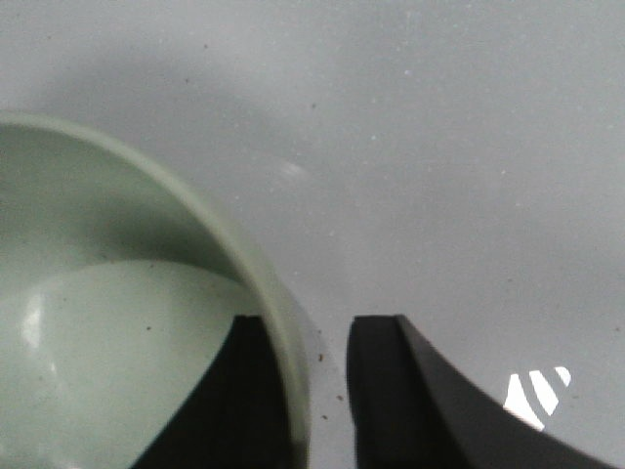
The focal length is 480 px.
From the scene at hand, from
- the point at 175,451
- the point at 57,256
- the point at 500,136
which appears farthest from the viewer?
the point at 57,256

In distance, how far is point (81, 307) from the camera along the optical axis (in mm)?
164

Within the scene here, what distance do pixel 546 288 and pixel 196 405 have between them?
0.339ft

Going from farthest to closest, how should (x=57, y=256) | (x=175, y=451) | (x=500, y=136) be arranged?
1. (x=57, y=256)
2. (x=500, y=136)
3. (x=175, y=451)

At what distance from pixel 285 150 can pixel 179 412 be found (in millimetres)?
92

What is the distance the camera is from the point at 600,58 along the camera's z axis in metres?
0.130

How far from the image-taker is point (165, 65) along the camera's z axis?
0.161 meters

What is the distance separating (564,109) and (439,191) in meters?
0.039

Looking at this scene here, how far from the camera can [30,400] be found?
16.3 cm

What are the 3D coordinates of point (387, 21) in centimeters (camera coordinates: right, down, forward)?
(2.3, -6.0, 14.3)

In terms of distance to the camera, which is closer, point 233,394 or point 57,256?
point 233,394

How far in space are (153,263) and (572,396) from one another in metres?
0.132

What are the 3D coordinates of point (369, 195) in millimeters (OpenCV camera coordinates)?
(19, -8, 148)

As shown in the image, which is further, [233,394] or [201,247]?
[201,247]

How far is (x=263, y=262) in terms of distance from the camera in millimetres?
154

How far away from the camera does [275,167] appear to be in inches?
6.06

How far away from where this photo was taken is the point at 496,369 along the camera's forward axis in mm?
142

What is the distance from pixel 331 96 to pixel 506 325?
86mm

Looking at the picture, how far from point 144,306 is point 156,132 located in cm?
5.8

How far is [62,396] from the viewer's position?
0.165 metres

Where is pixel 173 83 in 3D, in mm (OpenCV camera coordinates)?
(-45, -46, 161)

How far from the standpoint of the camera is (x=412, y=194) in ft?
0.475
